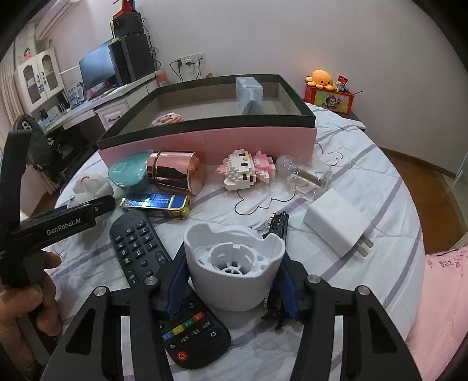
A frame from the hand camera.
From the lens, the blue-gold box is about 16.6 cm away.
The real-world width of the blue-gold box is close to 2.4 cm.
